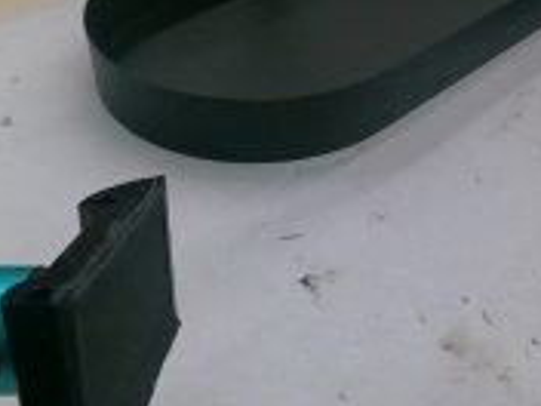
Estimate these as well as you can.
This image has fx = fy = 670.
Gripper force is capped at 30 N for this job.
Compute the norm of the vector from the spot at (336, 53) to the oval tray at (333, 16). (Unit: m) 0.041m
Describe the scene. A dark, shallow container with a rounded end and a raised rim sits on a pale, marked surface. A black gripper finger with a bit of teal behind it comes in from the lower left. Small dark specks and brownish smudges are scattered over the surface.
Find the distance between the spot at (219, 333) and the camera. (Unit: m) 0.205m
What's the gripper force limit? The gripper force limit is 30 N.
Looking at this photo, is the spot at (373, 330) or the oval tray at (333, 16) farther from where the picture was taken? The oval tray at (333, 16)
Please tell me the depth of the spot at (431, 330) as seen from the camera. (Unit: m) 0.203m
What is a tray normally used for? A tray is normally used for holding or carrying things.
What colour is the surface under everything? Whitish grey, with dark marks.
